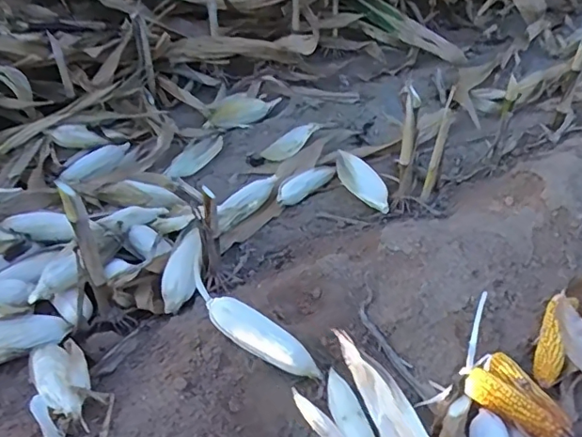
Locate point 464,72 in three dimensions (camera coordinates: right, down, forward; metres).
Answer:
(0.585, -0.493, 1.807)

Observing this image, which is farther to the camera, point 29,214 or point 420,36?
point 420,36

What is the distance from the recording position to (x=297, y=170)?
4.758 feet

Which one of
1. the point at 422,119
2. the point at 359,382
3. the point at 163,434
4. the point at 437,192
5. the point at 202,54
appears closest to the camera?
the point at 359,382

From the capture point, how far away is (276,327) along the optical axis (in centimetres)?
91.3

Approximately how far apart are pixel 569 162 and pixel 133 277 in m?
1.034

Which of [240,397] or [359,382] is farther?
[240,397]

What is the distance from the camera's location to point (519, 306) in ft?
3.421

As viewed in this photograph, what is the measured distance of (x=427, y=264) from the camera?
1.039m

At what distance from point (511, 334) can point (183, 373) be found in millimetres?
599

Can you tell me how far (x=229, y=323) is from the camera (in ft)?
3.001

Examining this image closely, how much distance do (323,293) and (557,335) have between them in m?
0.432

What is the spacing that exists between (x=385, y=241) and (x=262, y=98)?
0.806 m

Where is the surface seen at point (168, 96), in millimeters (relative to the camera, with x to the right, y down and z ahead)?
(-389, -390, 1732)

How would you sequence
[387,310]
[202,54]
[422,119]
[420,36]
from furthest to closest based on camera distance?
[420,36]
[202,54]
[422,119]
[387,310]

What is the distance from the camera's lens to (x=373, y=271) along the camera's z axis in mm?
1052

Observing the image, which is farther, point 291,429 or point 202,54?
point 202,54

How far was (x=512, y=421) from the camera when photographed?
83.9cm

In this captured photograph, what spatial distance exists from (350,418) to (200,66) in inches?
52.18

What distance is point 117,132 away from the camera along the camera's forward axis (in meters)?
1.581

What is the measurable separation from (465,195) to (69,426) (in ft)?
3.248

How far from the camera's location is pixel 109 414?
82.6 cm

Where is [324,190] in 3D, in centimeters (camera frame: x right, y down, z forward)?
(8.8, -7.3, 139.9)
